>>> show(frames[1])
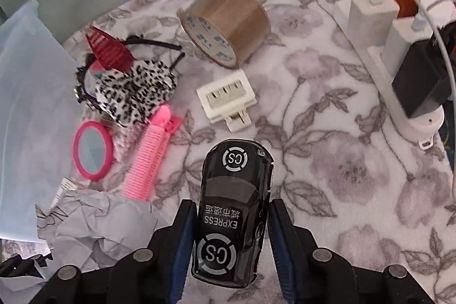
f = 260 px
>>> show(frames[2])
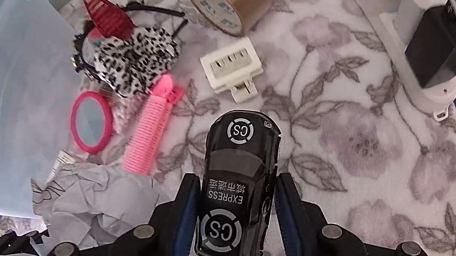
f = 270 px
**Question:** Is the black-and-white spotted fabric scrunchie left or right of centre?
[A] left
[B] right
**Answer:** A

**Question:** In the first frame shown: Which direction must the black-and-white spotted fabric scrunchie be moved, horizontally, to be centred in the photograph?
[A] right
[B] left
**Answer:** A

